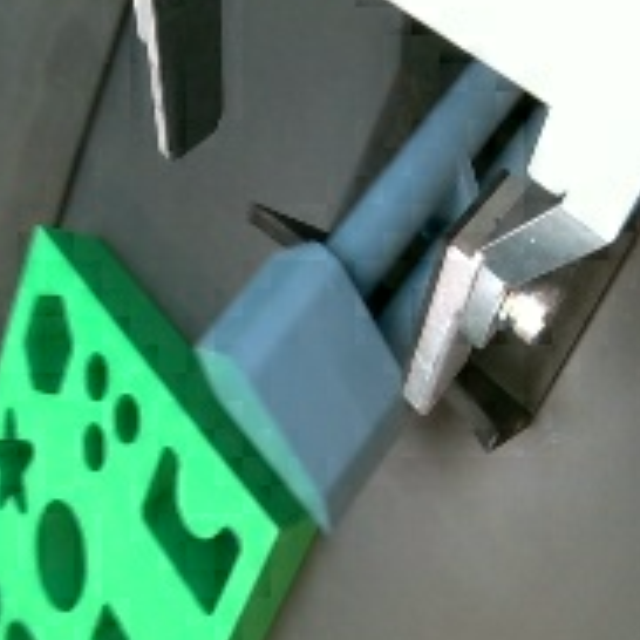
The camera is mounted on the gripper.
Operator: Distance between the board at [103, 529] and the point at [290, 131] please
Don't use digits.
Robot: Twenty centimetres.
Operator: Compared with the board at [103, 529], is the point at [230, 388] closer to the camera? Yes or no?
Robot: Yes.
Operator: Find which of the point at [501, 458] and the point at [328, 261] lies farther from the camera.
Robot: The point at [501, 458].
